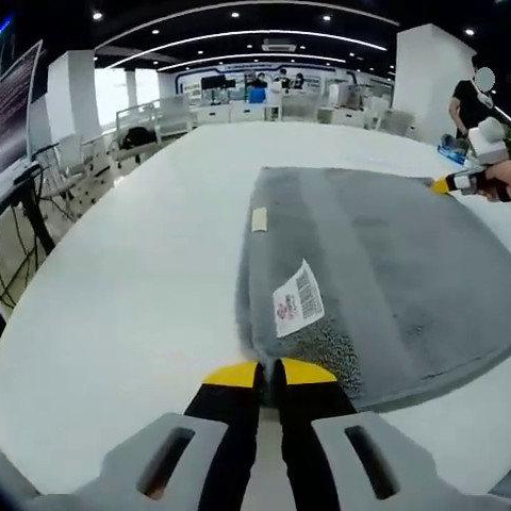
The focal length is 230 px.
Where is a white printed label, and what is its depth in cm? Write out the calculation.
Position in the image: (299, 308)
Endpoints: (273, 308), (317, 286)
Span in the image = sqrt((317 - 273)^2 + (308 - 286)^2) = 49 px
Actual span ≈ 3.3 cm
Depth = focal length * actual span / span in the image = 230 * 3.3 / 49 = 15.5 cm
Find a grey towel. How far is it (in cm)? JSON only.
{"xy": [429, 300], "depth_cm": 14.9}
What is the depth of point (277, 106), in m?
2.299
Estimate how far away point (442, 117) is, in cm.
193.1
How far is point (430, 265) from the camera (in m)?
0.178
